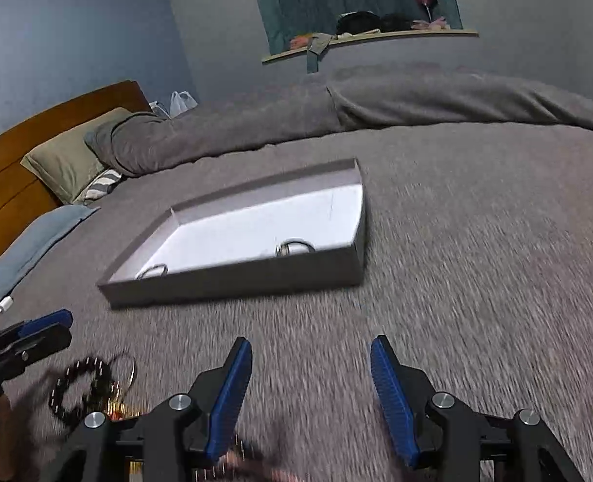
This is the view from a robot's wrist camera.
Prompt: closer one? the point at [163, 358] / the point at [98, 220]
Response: the point at [163, 358]

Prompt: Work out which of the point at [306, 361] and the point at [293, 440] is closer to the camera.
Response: the point at [293, 440]

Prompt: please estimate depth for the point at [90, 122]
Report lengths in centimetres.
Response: approximately 119.7 centimetres

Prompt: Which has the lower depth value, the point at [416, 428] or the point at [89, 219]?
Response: the point at [416, 428]

